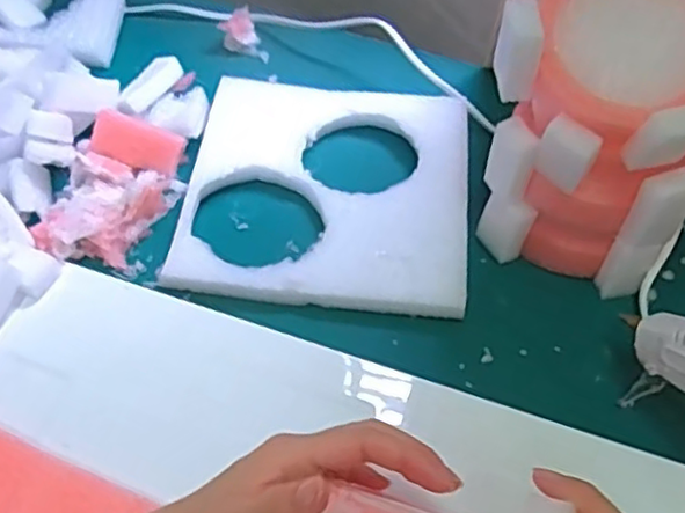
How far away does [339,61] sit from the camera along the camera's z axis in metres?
0.594

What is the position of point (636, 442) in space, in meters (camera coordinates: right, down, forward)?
(0.156, 0.100, 0.395)

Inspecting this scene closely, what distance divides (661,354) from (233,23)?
39.3 cm

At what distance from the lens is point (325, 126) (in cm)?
53.2

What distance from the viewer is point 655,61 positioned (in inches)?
15.51

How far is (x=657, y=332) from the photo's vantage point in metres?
0.377

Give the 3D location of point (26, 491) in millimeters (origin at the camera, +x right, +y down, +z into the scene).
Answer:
(-147, 110, 347)

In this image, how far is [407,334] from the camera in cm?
44.2

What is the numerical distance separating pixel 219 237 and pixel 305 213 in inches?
2.31

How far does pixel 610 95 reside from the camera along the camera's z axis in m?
0.390

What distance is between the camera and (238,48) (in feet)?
1.949

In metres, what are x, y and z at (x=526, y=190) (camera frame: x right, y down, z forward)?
(0.106, -0.037, 0.444)

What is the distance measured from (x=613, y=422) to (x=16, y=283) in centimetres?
33.6

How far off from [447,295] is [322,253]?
7.8 cm

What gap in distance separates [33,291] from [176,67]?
0.197m

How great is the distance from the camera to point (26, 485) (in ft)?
1.144

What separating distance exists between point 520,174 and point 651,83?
8.0 cm

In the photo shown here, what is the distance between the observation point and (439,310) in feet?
1.456
